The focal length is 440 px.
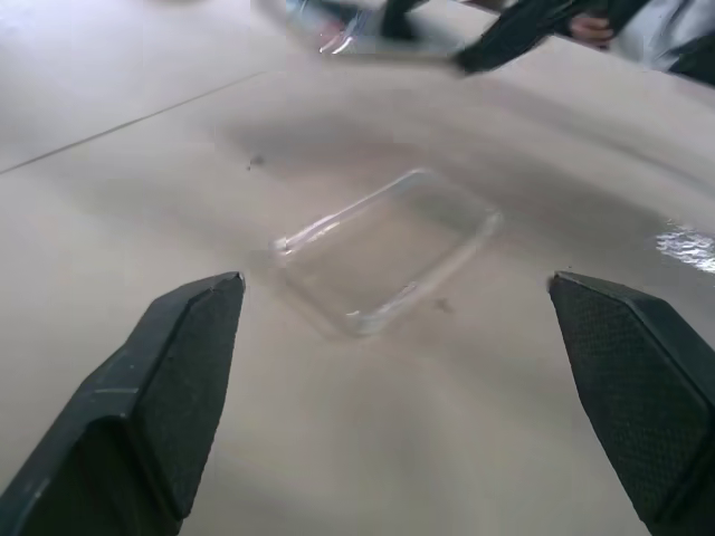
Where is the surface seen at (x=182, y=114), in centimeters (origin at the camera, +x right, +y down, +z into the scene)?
(-10.4, -9.3, 26.0)

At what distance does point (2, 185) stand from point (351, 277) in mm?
156

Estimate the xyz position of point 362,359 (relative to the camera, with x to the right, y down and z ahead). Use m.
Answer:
(0.002, 0.032, 0.159)

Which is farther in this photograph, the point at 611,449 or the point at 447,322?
the point at 447,322

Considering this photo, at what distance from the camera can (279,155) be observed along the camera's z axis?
0.804 feet

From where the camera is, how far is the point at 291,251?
191mm

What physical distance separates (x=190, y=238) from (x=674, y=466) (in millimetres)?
173

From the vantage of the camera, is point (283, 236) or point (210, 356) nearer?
point (210, 356)

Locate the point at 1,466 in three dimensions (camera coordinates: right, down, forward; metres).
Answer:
(-0.085, 0.047, 0.103)

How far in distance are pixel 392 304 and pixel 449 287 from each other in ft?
0.101

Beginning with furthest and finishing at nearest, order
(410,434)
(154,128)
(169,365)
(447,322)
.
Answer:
(154,128)
(447,322)
(410,434)
(169,365)

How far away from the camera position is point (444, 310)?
185mm

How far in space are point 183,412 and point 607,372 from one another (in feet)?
0.235

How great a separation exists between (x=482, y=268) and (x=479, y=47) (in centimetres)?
10.9

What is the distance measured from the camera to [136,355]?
0.201 feet

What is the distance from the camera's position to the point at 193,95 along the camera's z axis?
11.01 inches

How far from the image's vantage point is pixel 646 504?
0.066 m

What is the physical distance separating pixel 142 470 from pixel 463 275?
0.167 meters

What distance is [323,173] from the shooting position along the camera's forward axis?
0.239m

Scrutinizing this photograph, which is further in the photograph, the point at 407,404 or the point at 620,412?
the point at 407,404

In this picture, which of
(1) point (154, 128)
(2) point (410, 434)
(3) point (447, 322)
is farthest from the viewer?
(1) point (154, 128)

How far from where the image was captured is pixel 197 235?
18.6 centimetres

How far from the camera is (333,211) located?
0.217 m
